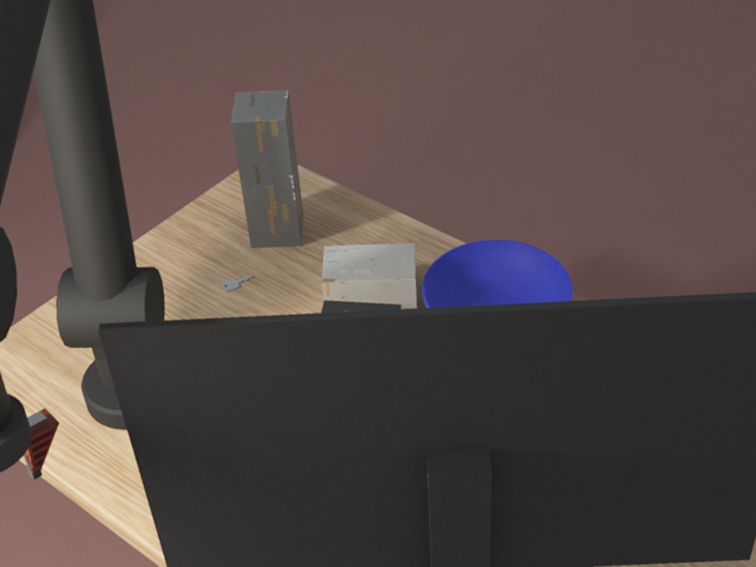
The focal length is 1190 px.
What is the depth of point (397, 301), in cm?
156.5
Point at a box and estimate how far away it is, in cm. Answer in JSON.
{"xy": [268, 168], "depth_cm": 161.1}
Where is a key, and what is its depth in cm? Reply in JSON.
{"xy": [234, 283], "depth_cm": 164.6}
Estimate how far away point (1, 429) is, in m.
0.987
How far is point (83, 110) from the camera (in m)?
1.242
